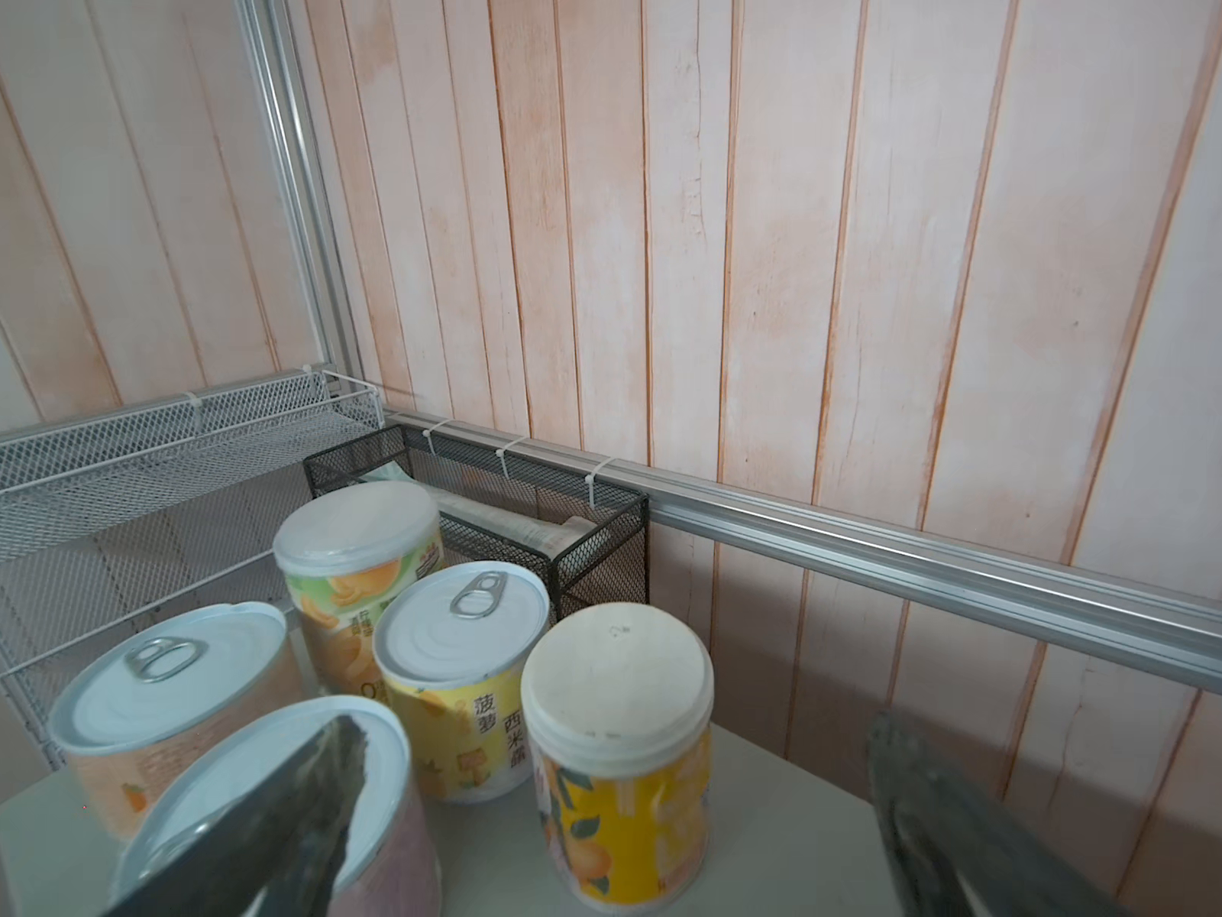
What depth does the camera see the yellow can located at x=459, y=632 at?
0.217 meters
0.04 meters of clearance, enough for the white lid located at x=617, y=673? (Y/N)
N
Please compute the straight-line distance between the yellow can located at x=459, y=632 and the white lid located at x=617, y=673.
0.080 meters
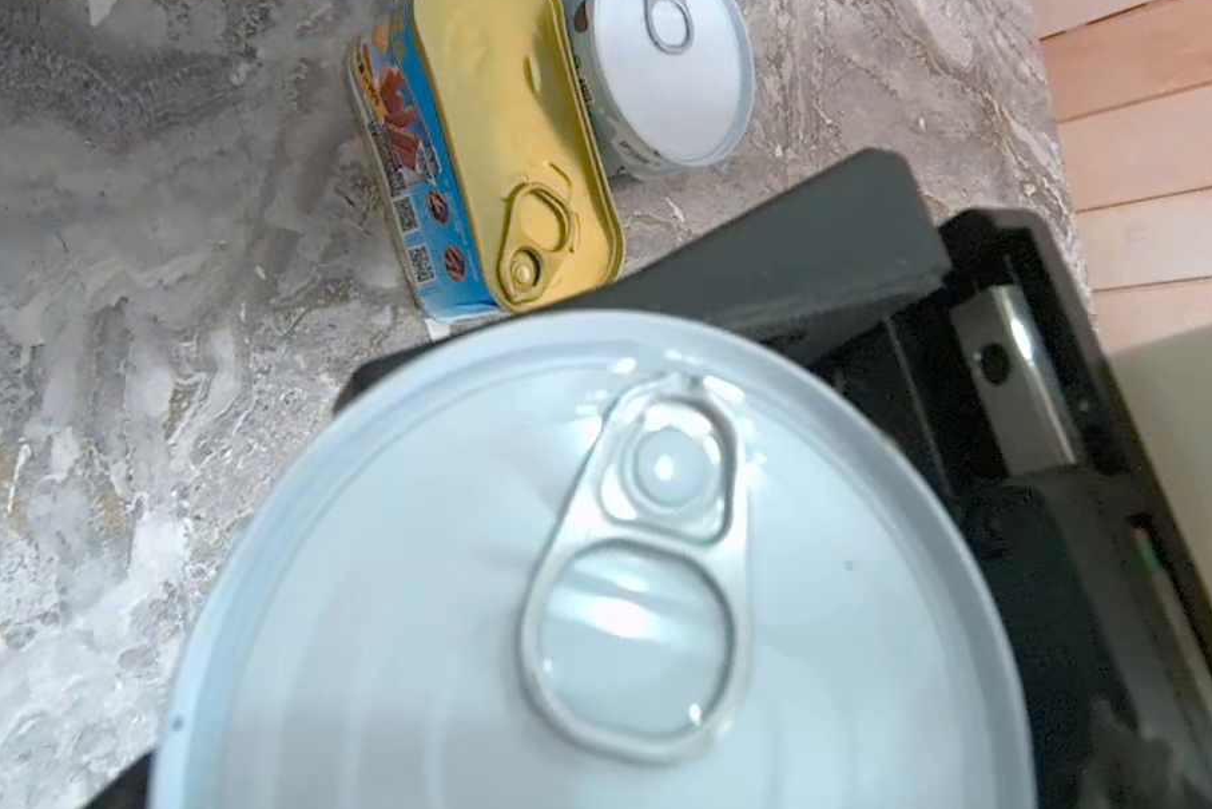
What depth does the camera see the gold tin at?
0.268 meters
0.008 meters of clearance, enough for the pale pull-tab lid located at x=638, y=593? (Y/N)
N
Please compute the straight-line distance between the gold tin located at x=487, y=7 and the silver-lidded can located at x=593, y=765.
0.224 meters
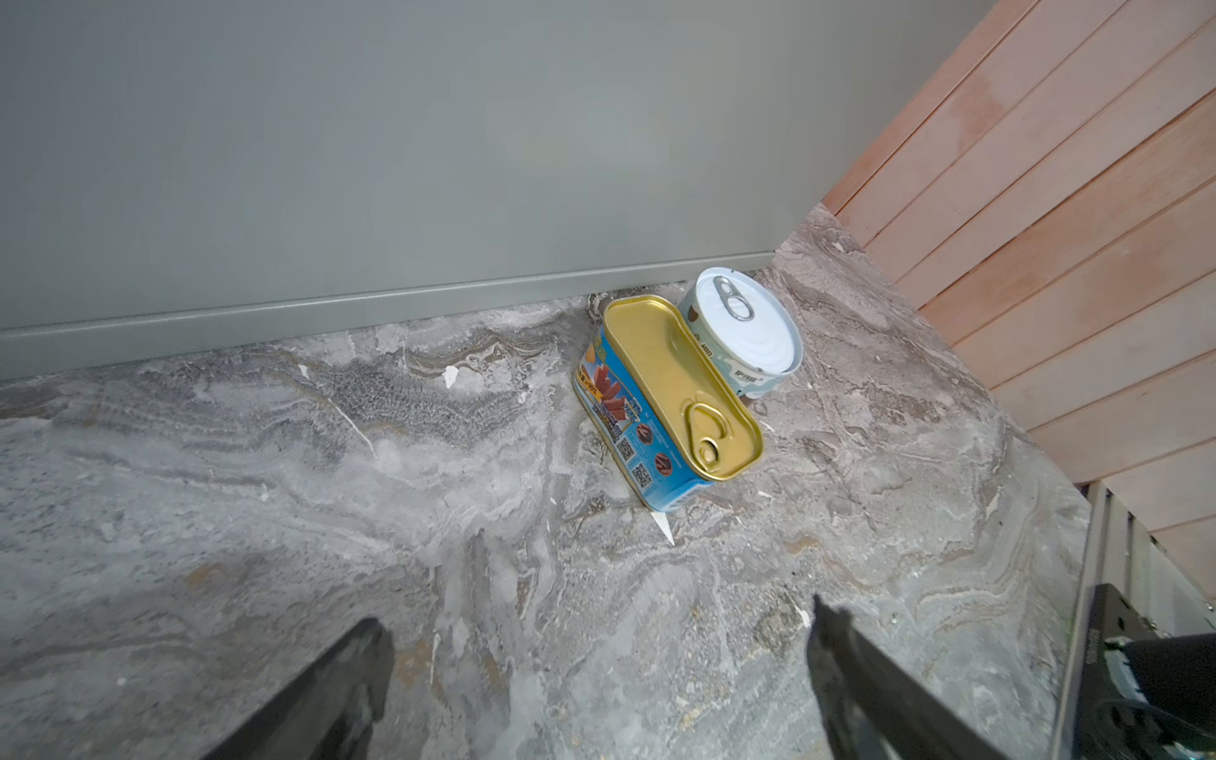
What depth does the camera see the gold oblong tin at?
0.211 meters
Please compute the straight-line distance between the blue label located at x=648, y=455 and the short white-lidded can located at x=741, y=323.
0.094 meters
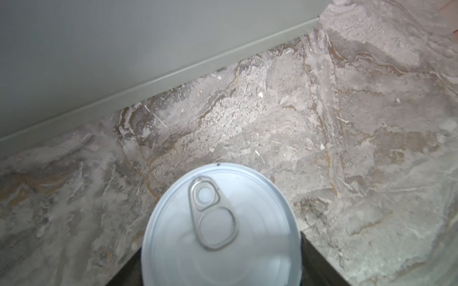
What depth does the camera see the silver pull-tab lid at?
0.080 meters
